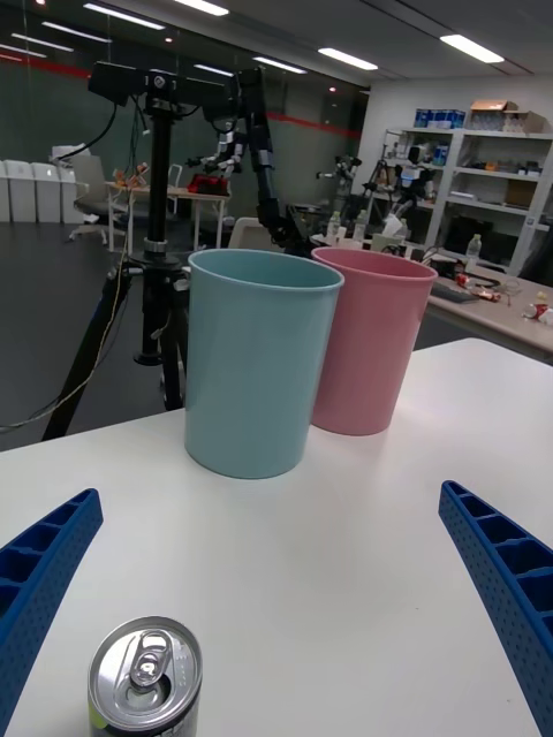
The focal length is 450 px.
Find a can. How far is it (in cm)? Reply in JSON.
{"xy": [146, 690], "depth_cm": 20.7}
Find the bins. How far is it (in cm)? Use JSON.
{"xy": [263, 361], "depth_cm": 43.7}
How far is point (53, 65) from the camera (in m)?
5.699
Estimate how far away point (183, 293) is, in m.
0.854
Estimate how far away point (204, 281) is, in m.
0.425
